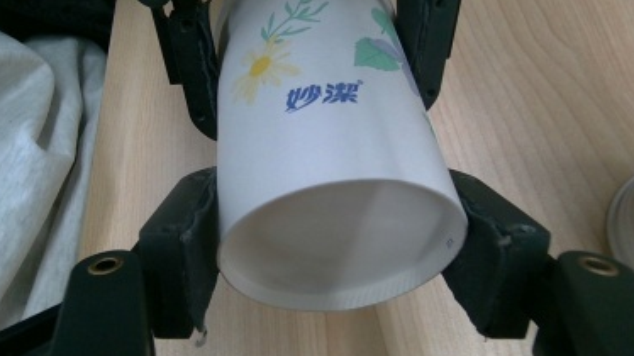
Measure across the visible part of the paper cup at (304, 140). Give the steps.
Actual size ~ 4.6 cm
Endpoints: (219, 140), (436, 140)
Size in pixels = 436 - 219 = 217 px
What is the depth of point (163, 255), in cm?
6.5
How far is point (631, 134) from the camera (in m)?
0.162
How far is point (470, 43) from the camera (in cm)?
19.6
